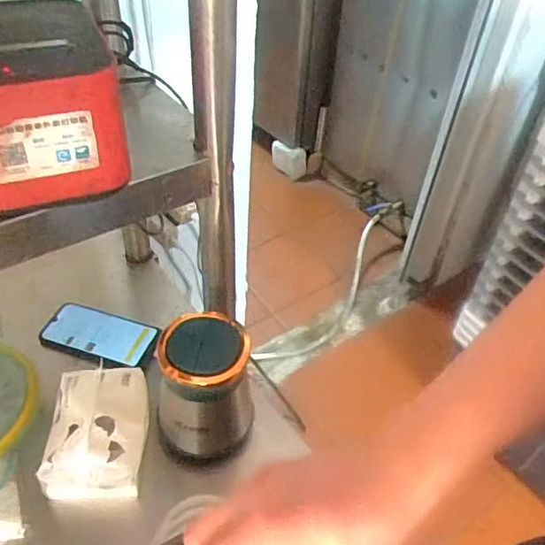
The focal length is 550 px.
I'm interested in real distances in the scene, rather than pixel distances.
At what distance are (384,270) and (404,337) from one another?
0.26 m

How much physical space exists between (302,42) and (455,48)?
0.59 metres

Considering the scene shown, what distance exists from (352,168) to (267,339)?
2.483 feet

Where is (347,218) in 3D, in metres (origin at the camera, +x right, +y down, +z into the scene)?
(0.295, -0.215, 2.166)

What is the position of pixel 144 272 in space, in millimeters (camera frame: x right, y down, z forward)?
(-188, 1, 806)

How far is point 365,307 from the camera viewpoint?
5.989 feet

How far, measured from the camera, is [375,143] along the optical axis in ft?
6.63

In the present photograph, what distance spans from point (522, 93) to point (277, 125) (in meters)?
1.08

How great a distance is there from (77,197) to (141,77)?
0.22 metres

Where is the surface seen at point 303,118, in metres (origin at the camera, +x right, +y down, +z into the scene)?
(0.133, -0.654, 2.327)

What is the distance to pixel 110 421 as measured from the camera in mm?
538

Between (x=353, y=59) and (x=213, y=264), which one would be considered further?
(x=353, y=59)

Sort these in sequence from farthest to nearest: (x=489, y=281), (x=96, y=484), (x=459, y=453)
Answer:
(x=489, y=281) → (x=96, y=484) → (x=459, y=453)

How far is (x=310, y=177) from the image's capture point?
234.2 cm

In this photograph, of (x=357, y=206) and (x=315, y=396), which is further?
(x=357, y=206)

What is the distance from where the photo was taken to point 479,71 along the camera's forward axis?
55.41 inches

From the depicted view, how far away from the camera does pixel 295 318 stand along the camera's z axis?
71.54 inches

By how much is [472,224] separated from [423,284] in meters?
0.27

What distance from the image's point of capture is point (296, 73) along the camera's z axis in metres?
2.21

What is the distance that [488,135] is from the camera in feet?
5.12

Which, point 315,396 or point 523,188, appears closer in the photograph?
point 523,188

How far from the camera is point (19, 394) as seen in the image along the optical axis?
61.4cm

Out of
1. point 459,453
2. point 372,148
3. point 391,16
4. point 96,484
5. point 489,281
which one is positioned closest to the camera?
point 459,453
